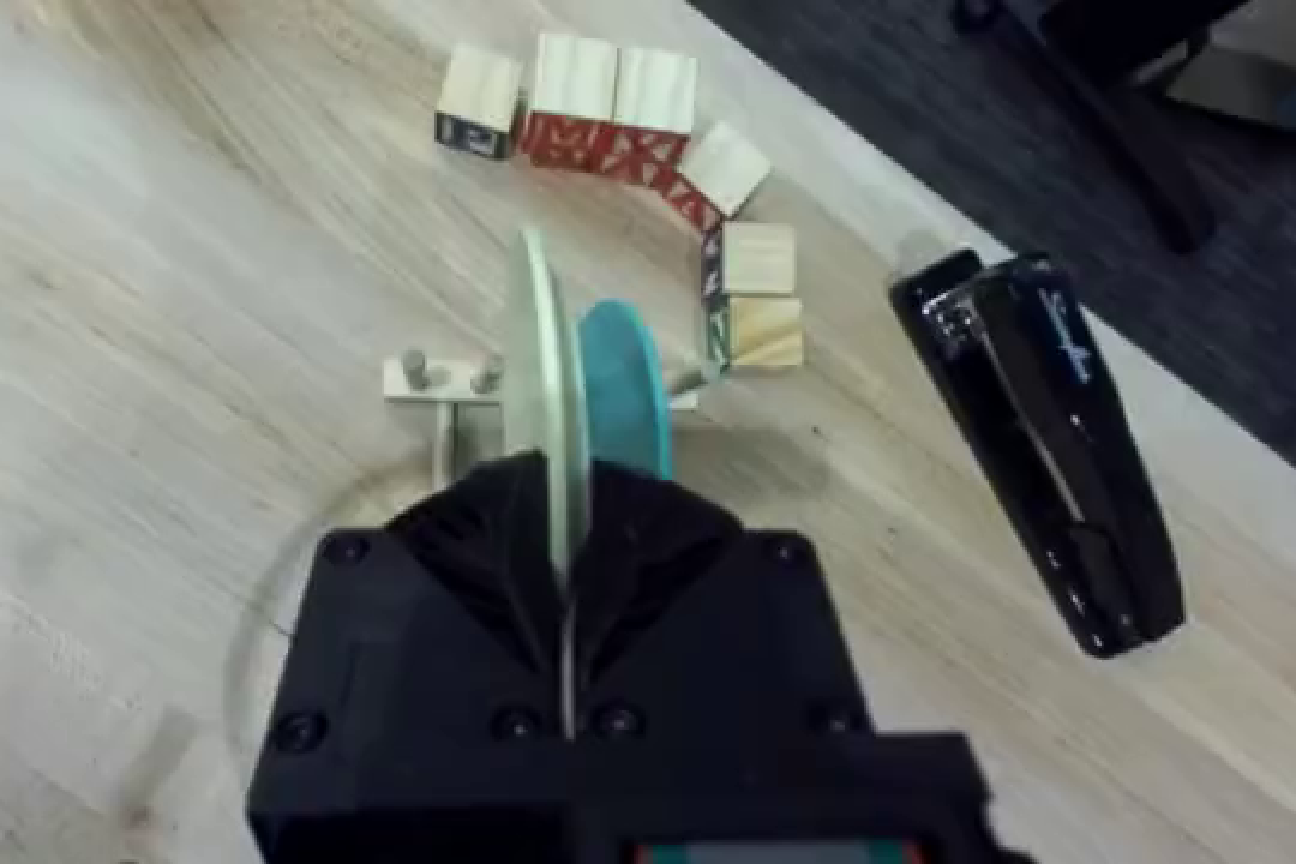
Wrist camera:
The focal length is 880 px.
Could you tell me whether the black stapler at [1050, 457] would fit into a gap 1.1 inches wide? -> no
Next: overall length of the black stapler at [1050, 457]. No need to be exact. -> ~7 inches
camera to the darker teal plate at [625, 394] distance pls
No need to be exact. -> ~11 inches
